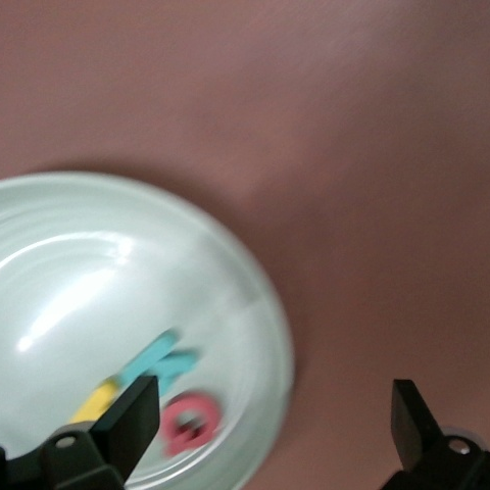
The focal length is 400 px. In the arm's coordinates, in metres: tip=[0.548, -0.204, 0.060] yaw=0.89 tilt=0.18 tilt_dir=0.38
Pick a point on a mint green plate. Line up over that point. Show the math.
Mint green plate: pixel (92, 262)
Spot straight below the gripper: (268, 353)
Gap right in the image ~ -0.087 m
Gap up in the image ~ 0.050 m
Image right, in the arm's axes = (cos(yaw), sin(yaw)) = (cos(0.89), sin(0.89)) = (0.629, 0.777)
Image up, in the arm's axes = (-sin(yaw), cos(yaw)) = (-0.777, 0.629)
Move = gap right * image right + gap up * image up = -0.087 * (0.629, 0.777) + 0.050 * (-0.777, 0.629) = (-0.094, -0.036) m
Target = tip + move = (0.548, -0.204) + (-0.094, -0.036) = (0.454, -0.240) m
Distance to move = sqrt((-0.094)**2 + (-0.036)**2) = 0.101 m
Lined up before moving (within 0.02 m)? 0.101 >= 0.02, so no
